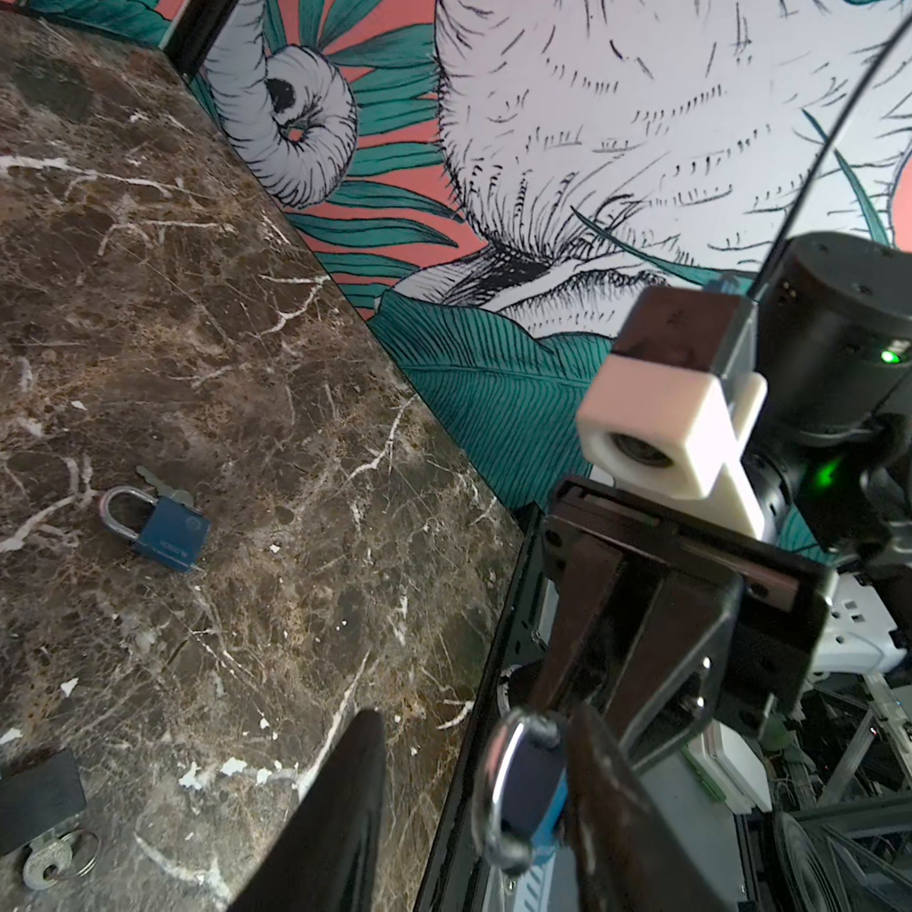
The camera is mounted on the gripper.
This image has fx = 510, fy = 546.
Query: Would the blue padlock at (176,530) need a longer hook than the black padlock at (30,802) to pull it in to the camera?
Result: Yes
Query: Nudging the black padlock at (30,802) so it sits nearer the image's vertical centre line means moving it which way, right or left?
Result: Right
Query: After a top-bottom mirror of this image, would the black padlock at (30,802) sit in the right or left half?
Result: Left
Query: With equal real widths, which would appear wider in the image: the black padlock at (30,802) or the blue padlock at (176,530)?
Result: The black padlock
